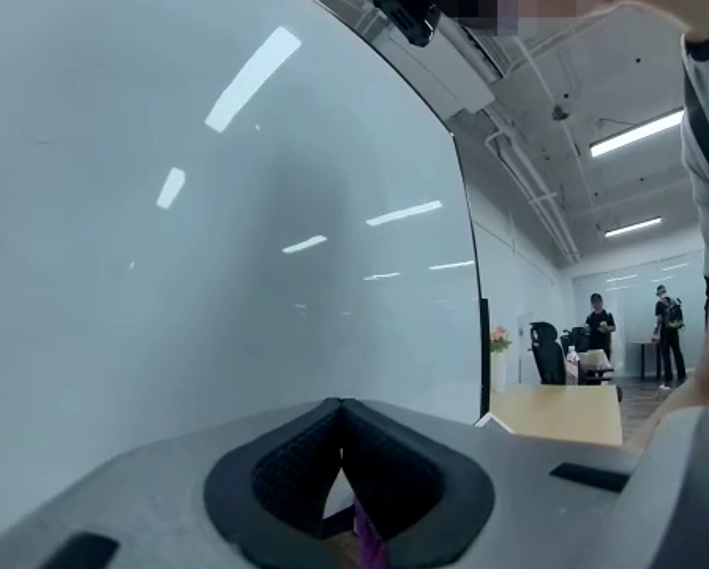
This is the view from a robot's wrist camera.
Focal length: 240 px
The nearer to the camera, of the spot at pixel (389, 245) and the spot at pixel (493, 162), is the spot at pixel (389, 245).
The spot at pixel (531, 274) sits 2.99 m from the camera.
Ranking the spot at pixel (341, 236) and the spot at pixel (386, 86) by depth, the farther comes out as the spot at pixel (386, 86).
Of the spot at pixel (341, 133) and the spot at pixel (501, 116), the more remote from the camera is the spot at pixel (501, 116).
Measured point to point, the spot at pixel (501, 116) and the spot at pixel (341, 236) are 2.49 m apart.
